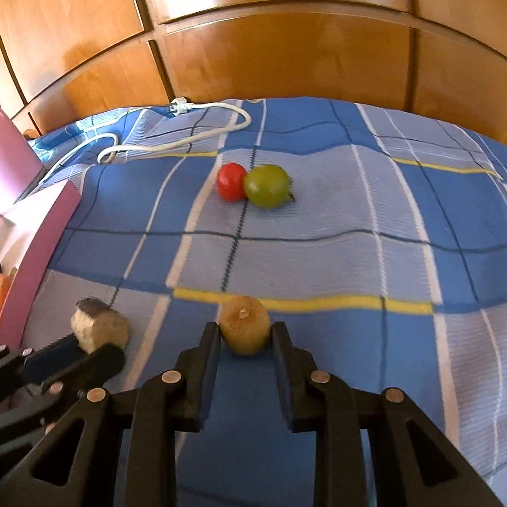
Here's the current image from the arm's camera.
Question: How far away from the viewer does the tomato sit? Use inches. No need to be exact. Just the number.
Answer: 7

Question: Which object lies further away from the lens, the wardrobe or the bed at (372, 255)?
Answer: wardrobe

